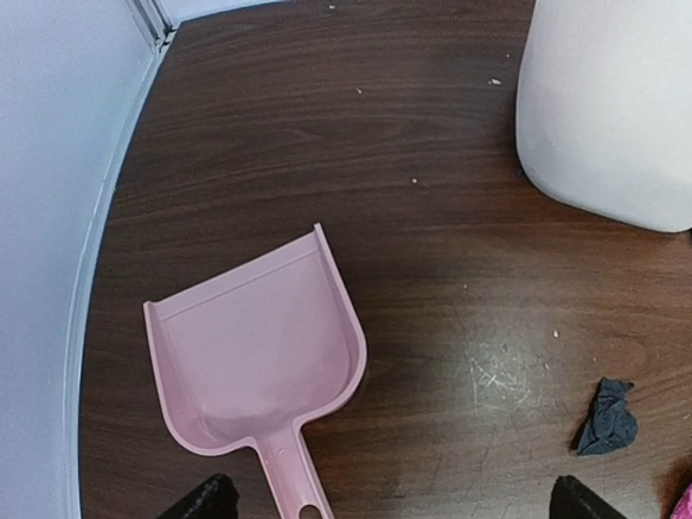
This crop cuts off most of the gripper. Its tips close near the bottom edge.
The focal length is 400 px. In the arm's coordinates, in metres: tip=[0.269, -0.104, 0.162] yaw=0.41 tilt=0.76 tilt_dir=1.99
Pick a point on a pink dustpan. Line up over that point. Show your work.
Pink dustpan: at (258, 346)
Where the gripper would land: (395, 460)
Offset right in the picture: about -0.092 m
Offset up in the picture: about 0.072 m
Picture right, in the arm's axes = (cos(yaw), sin(yaw)) = (cos(0.41), sin(0.41)) = (0.917, 0.399)
Picture up, in the arm's axes = (-sin(yaw), cos(yaw)) = (-0.399, 0.917)
Move = offset right * picture right + offset up * picture up = -0.092 * (0.917, 0.399) + 0.072 * (-0.399, 0.917) = (-0.113, 0.029) m
New position = tip + move = (0.269, -0.104) + (-0.113, 0.029) = (0.156, -0.075) m
Distance to move = sqrt((-0.113)^2 + 0.029^2) = 0.117 m
Already lined up (within 0.02 m)? 0.117 >= 0.02, so no
